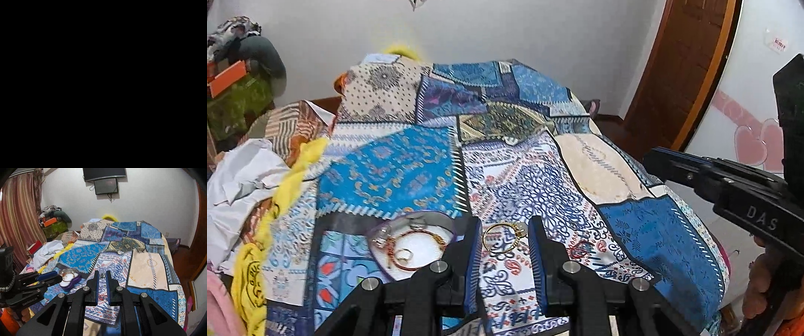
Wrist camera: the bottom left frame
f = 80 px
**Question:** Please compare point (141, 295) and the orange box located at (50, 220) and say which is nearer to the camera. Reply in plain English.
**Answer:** Point (141, 295) is closer.

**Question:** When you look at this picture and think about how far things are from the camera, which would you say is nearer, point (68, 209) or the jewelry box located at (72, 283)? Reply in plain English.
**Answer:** Closer: the jewelry box located at (72, 283)

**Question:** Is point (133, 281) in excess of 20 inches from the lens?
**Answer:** no

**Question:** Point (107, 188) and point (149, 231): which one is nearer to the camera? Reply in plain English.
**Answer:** Point (149, 231), it seems.

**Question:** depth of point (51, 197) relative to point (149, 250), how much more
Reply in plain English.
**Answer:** Point (51, 197) is farther by 35.0 inches.

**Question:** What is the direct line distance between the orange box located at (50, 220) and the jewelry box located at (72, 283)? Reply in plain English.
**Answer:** 59.8 inches or so.

